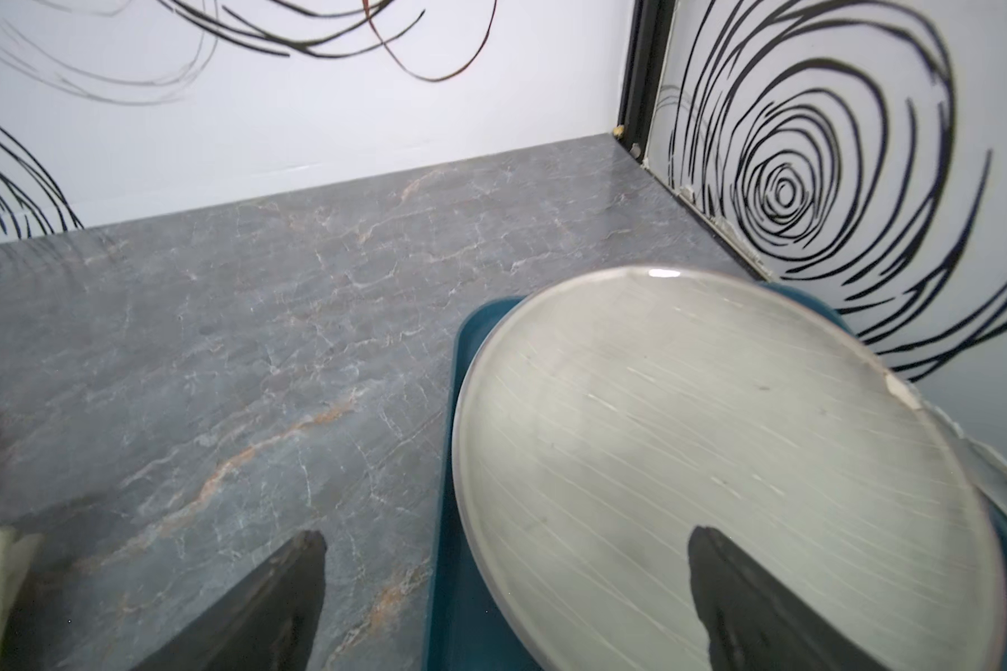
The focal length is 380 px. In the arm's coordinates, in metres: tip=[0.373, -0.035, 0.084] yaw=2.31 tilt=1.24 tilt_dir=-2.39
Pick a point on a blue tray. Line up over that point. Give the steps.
Blue tray: at (469, 639)
Where the gripper would land: (516, 598)
Error right in the picture ≈ -0.019 m
Error up in the picture ≈ -0.009 m
Picture right, in the arm's axes = (cos(yaw), sin(yaw)) = (cos(2.31), sin(2.31)) = (-0.674, 0.739)
Picture up, in the arm's axes = (-sin(yaw), cos(yaw)) = (-0.739, -0.674)
Move = error right × picture right + error up × picture up = -0.019 × (-0.674, 0.739) + (-0.009) × (-0.739, -0.674) = (0.019, -0.008) m
Target = tip + move = (0.373, -0.035) + (0.019, -0.008) = (0.392, -0.043) m
Distance to move = √(0.019² + (-0.008)²) = 0.021 m
Already lined up (within 0.02 m)? 0.021 ≥ 0.02, so no
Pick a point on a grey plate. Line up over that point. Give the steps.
Grey plate: at (666, 401)
Where the gripper would land: (516, 598)
Error right in the picture ≈ 0.076 m
Error up in the picture ≈ 0.081 m
Picture right, in the arm's axes = (cos(yaw), sin(yaw)) = (cos(2.31), sin(2.31)) = (-0.674, 0.739)
Picture up, in the arm's axes = (-sin(yaw), cos(yaw)) = (-0.739, -0.674)
Move = error right × picture right + error up × picture up = 0.076 × (-0.674, 0.739) + 0.081 × (-0.739, -0.674) = (-0.111, 0.002) m
Target = tip + move = (0.373, -0.035) + (-0.111, 0.002) = (0.262, -0.033) m
Distance to move = √((-0.111)² + 0.002²) = 0.111 m
Already lined up (within 0.02 m)? 0.111 ≥ 0.02, so no
